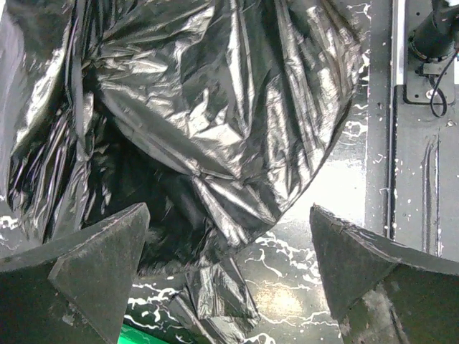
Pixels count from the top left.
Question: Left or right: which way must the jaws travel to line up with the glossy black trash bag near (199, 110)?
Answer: The glossy black trash bag near (199, 110)? left.

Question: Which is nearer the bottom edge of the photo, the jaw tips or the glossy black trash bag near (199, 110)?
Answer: The jaw tips are closer to the bottom edge than the glossy black trash bag near (199, 110).

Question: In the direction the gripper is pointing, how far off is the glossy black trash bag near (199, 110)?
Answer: About 0.07 m.

